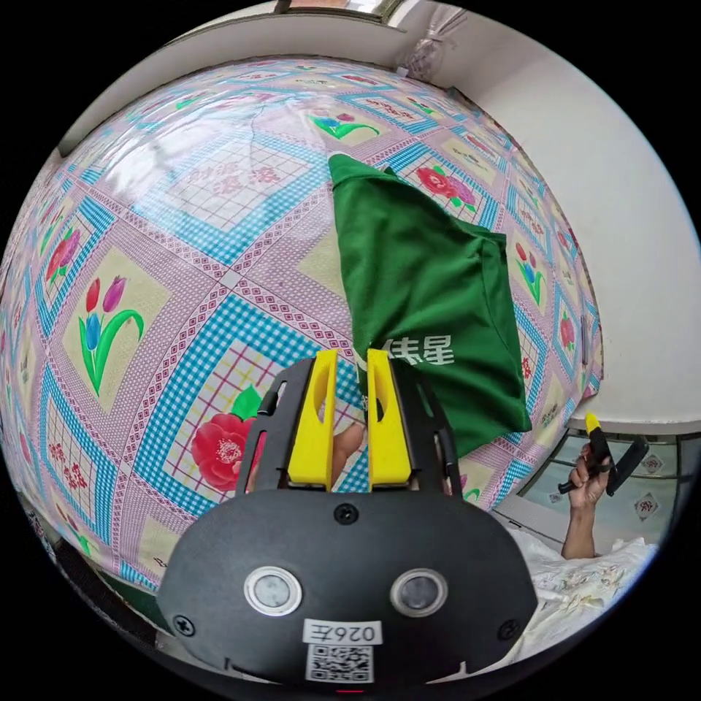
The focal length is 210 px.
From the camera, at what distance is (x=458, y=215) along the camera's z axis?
39.1 centimetres

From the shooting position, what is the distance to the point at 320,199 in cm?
28.5

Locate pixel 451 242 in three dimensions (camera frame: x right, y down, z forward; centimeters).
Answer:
(18.4, -22.2, 33.3)

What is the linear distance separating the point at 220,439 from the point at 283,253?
274 mm

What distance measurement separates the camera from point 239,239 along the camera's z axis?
249mm

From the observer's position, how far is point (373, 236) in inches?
10.27

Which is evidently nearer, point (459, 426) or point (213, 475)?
point (213, 475)

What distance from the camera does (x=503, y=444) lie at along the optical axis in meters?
0.385

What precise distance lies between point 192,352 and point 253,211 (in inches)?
9.32

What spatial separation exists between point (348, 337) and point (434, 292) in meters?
0.162

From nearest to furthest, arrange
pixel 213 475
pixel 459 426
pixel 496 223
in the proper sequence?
pixel 213 475 → pixel 459 426 → pixel 496 223

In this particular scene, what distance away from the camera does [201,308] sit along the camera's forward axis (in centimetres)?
22.9

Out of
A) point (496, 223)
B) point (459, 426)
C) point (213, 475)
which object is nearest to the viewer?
point (213, 475)

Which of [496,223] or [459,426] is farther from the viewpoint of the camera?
[496,223]

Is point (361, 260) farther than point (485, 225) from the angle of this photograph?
No

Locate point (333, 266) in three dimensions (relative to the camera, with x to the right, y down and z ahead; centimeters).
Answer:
(-3.4, -13.3, 28.4)

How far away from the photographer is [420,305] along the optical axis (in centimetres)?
30.2

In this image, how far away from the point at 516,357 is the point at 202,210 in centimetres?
67.3

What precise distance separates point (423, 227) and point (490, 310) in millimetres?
205

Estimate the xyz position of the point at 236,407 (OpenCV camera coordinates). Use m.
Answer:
(-0.154, 0.064, 0.234)

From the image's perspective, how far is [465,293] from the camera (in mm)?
332

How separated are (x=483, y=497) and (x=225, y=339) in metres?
0.625

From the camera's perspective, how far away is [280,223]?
26.6 centimetres
